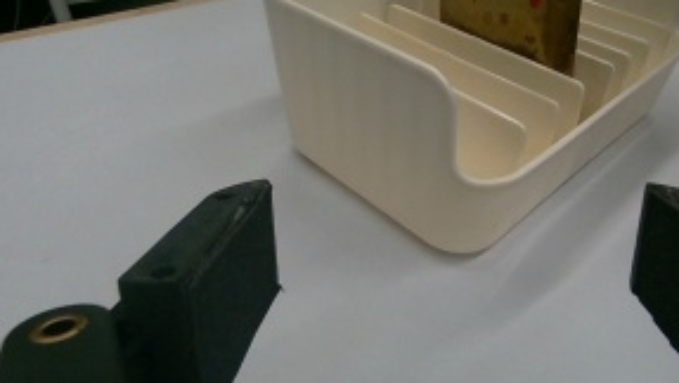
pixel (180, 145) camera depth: 30.0 centimetres
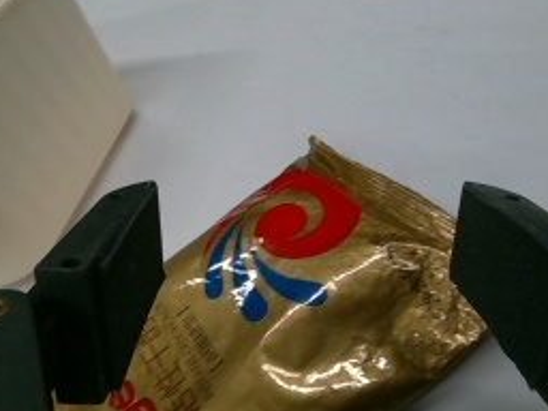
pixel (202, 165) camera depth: 22.1 centimetres
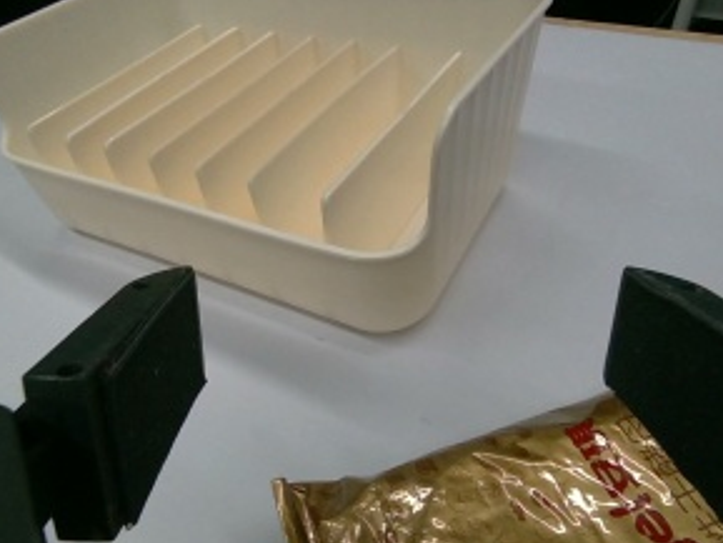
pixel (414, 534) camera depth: 13.7 centimetres
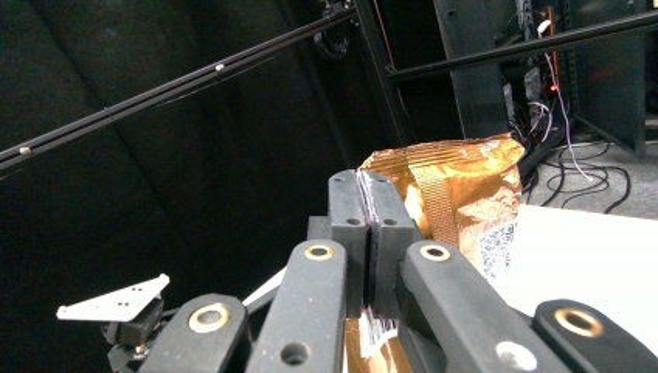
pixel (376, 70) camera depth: 146.5 centimetres
